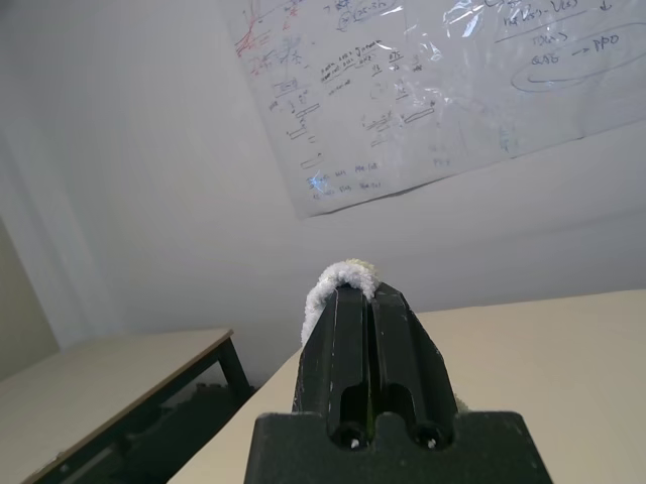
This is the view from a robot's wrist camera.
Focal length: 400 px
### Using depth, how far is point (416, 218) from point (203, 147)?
Approximately 0.87 meters.

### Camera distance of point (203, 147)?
Approximately 1.56 meters.

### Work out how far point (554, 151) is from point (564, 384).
Approximately 0.68 meters.

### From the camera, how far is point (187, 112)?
Approximately 1.54 meters.

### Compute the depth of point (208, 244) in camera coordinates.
Approximately 1.70 meters.

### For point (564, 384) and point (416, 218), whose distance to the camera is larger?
Point (416, 218).

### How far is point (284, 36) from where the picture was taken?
Approximately 1.28 meters.

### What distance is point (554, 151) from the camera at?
Approximately 1.02 meters.

